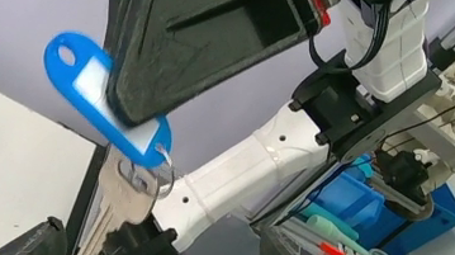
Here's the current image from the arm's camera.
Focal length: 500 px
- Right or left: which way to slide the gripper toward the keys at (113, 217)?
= left
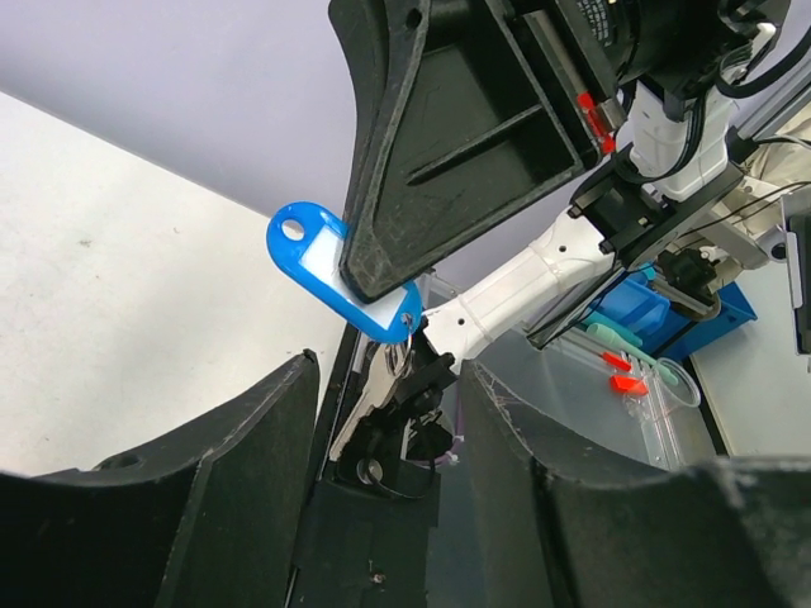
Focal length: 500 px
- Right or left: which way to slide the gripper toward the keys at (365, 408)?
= left
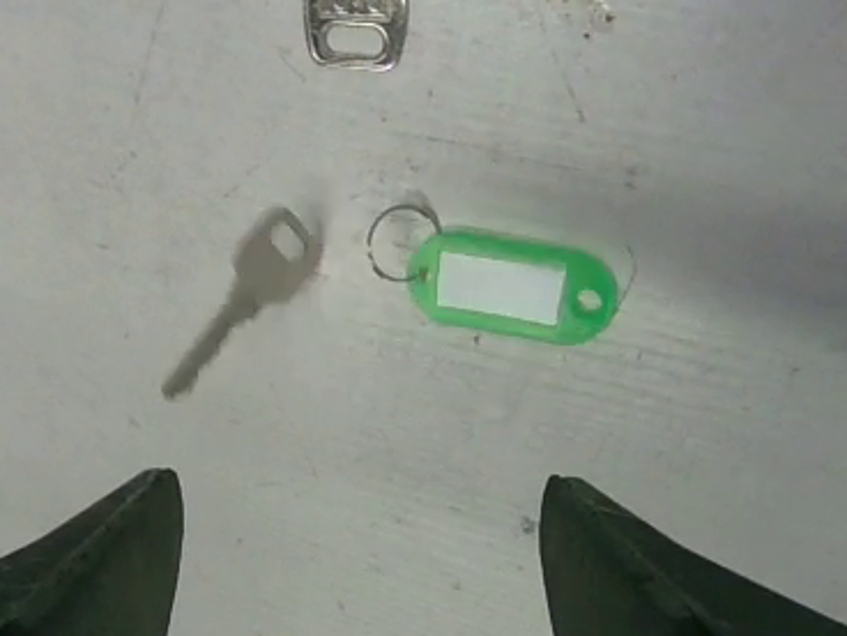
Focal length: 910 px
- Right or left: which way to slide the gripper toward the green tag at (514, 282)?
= right
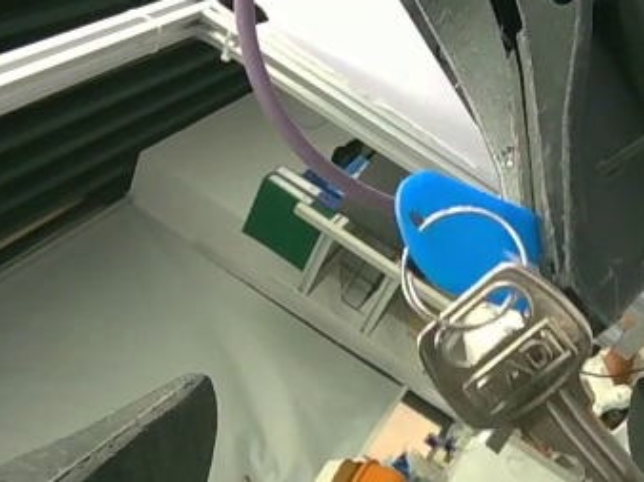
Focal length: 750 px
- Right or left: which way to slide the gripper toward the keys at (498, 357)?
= right
